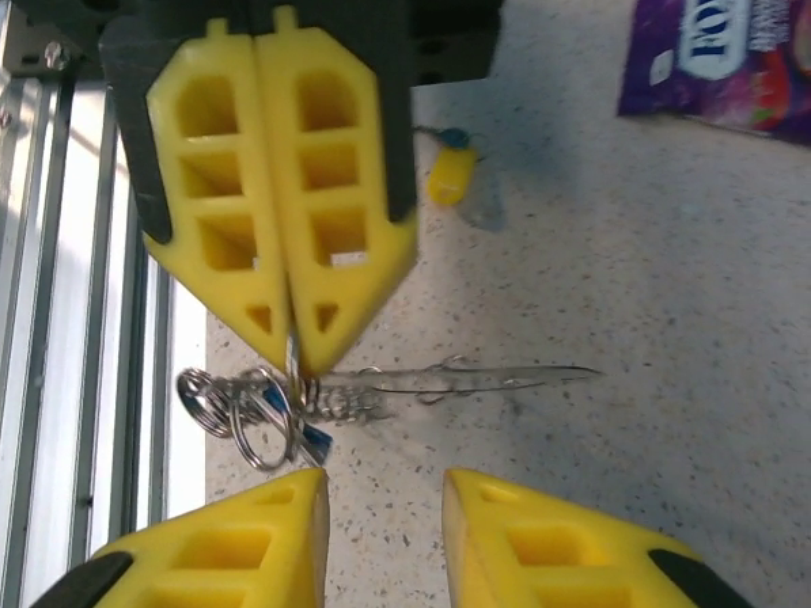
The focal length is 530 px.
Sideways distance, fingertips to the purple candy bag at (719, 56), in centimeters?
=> I'd say 19.9 cm to the right.
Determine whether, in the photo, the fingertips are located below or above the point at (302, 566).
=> The fingertips appear above the point at (302, 566) in the photo.
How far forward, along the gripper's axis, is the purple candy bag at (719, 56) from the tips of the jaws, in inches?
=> 10.9 in from the fingertips.
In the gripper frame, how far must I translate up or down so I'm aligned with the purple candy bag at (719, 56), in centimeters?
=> Move the gripper 6.3 cm up.
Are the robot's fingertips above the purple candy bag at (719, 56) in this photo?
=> No.
